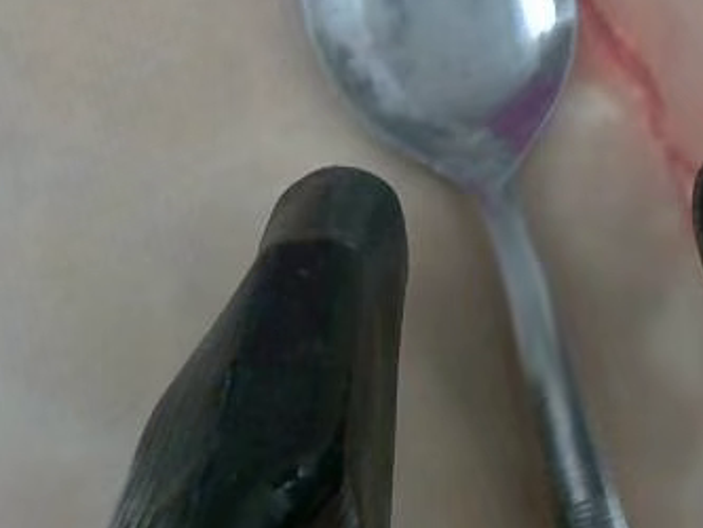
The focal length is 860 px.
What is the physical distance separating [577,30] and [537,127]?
0.69 inches

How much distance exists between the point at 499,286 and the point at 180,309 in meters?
0.042

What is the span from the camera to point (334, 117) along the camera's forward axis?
0.122 meters

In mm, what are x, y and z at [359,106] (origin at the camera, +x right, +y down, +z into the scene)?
(1, -22, 120)

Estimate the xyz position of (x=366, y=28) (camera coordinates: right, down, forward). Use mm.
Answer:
(2, -33, 117)

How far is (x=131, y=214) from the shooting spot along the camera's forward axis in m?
0.118

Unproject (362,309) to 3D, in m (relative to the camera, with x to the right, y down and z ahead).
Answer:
(0.001, 0.004, 0.072)

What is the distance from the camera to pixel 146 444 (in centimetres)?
6.7

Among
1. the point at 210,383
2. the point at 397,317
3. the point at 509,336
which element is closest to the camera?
the point at 210,383

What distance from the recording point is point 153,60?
12.3 cm

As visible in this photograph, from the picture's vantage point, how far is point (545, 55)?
11.8 cm

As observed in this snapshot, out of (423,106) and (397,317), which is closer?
(397,317)

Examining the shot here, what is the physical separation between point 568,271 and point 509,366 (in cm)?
1.6

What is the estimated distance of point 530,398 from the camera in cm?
10.7

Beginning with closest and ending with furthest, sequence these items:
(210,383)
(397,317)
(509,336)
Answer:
(210,383) < (397,317) < (509,336)

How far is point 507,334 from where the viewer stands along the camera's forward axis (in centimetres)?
11.3

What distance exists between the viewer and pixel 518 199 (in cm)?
11.8

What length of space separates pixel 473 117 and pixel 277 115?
1.10 inches

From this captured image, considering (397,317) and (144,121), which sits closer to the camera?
(397,317)

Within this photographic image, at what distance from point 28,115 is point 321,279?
0.225 feet

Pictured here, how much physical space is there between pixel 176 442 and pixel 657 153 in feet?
0.285

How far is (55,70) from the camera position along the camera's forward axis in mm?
124

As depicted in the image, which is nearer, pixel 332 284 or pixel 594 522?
pixel 332 284
